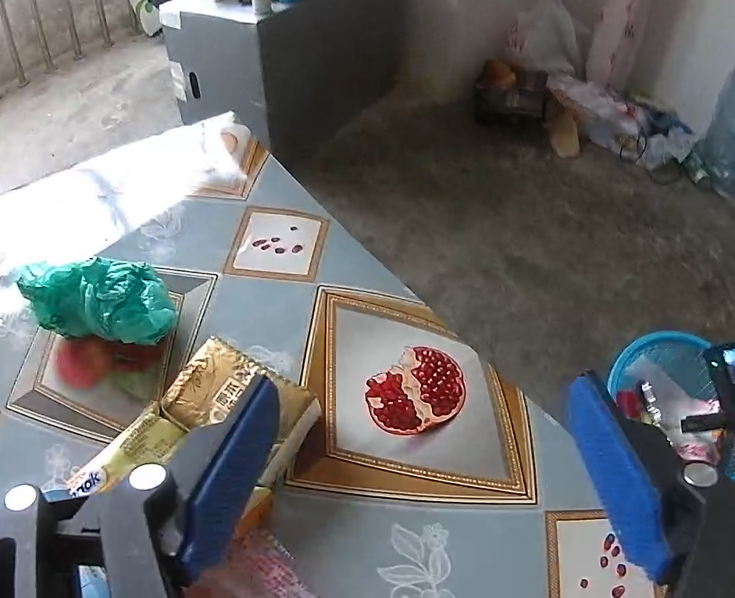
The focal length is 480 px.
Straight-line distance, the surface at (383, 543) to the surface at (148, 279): 20.7 cm.
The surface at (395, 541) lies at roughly 22.1 cm from the camera.
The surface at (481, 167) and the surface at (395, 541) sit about 106.5 cm from each other.
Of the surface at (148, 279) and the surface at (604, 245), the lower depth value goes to the surface at (148, 279).
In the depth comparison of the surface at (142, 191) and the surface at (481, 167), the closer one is the surface at (142, 191).
